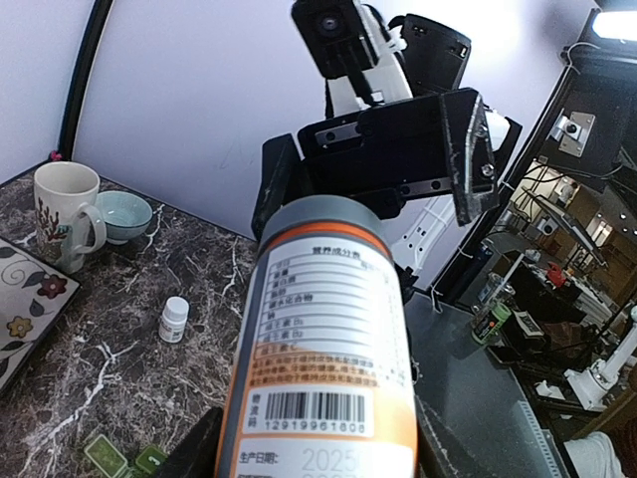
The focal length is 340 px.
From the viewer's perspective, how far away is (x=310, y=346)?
7.6cm

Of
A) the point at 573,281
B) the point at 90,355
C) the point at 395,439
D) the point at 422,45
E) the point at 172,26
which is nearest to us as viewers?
the point at 395,439

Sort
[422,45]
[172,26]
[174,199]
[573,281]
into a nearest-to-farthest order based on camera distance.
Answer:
[422,45] < [172,26] < [174,199] < [573,281]

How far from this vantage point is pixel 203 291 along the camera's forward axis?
1.710ft

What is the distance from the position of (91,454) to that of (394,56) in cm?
39.0

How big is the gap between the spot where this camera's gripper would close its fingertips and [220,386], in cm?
34.4

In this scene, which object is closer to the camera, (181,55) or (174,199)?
(181,55)

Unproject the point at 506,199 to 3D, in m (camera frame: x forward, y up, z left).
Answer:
(0.735, 0.100, -0.477)

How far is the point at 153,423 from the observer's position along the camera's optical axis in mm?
306

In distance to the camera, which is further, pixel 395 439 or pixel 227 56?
pixel 227 56

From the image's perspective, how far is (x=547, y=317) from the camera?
2.96 meters

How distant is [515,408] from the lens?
0.60 m

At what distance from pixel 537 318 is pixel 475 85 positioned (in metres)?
3.31

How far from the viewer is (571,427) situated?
61.3 centimetres

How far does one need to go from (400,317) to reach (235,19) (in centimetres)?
68.6

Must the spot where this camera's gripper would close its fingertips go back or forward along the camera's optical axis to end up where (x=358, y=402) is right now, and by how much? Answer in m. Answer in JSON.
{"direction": "back", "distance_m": 0.027}

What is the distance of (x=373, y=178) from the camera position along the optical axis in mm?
206

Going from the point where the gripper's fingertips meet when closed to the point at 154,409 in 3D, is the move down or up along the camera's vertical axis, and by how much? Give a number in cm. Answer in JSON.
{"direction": "down", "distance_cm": 13.3}

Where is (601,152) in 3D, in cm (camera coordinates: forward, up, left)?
(54.7, 19.5, -64.6)

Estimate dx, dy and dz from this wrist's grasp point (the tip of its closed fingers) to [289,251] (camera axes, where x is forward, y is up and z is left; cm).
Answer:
(1.0, 5.1, 0.9)

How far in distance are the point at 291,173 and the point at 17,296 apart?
15.77 inches

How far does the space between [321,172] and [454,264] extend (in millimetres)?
725

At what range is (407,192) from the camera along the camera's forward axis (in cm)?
20.3

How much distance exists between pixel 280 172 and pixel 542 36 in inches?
31.10

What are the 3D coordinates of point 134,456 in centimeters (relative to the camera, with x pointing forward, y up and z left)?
(26.4, -21.6, 17.6)

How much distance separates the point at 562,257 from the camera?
3875mm

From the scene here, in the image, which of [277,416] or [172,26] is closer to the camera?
[277,416]
